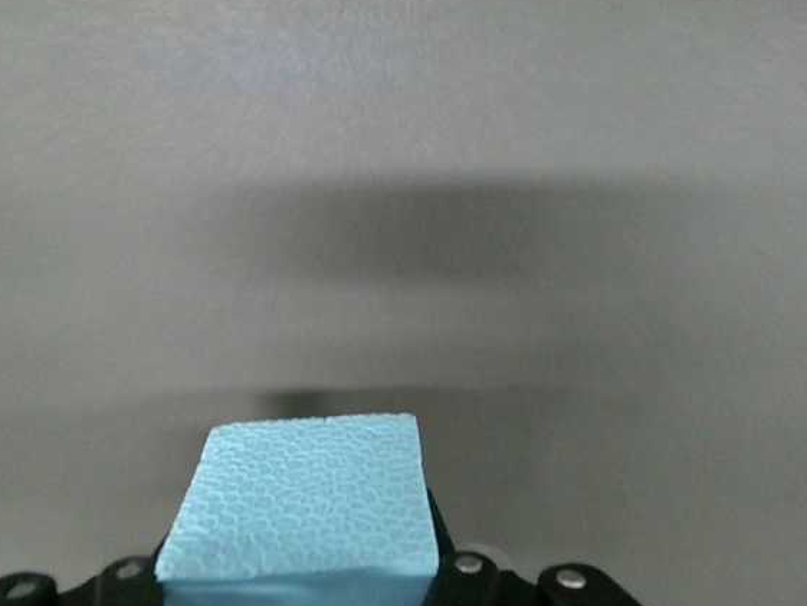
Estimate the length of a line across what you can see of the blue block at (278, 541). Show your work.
Real size: about 5.7 cm
Edge pixels: (166, 541), (435, 541)
Apparent size = 435 - 166 = 269 px
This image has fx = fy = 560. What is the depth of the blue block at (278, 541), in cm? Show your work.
Depth = focal length * real size / apparent size = 560 * 5.7 / 269 = 11.9 cm
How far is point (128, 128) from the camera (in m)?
0.167
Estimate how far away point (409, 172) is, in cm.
17.0
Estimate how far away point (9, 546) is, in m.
0.222
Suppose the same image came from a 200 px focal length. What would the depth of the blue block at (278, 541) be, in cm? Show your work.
Depth = focal length * real size / apparent size = 200 * 5.7 / 269 = 4.2 cm
